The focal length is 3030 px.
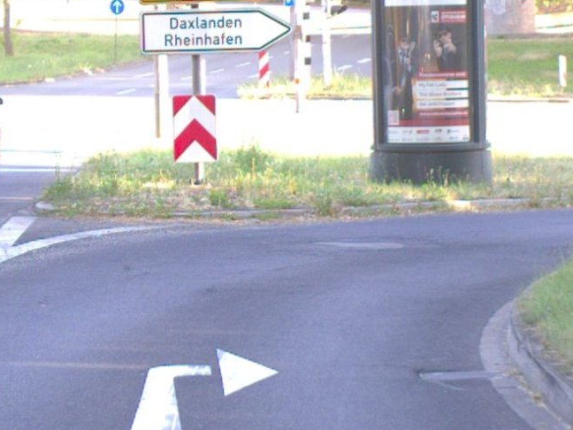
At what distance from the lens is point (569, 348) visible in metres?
15.2

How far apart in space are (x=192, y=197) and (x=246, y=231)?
2667mm

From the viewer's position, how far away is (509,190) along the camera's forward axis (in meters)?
35.9

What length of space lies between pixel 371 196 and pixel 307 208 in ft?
5.50

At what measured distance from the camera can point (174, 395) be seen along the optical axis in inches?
552

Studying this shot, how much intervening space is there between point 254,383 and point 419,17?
2323cm

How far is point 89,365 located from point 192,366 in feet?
1.71

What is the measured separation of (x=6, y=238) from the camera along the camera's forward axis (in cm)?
2659

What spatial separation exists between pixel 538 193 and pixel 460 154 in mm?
1987

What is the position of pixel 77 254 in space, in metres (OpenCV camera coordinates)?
(-1.72, 0.32, 24.94)

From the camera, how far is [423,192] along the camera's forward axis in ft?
113

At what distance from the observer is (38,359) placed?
50.9 ft

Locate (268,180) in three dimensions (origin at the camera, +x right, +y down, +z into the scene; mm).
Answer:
(-201, -368, 33127)

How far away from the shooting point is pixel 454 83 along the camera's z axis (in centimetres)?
3760

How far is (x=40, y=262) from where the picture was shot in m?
23.6

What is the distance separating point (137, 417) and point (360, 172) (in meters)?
26.3

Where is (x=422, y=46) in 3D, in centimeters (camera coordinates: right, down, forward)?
(168, -208, 3764)

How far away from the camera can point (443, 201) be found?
1347 inches
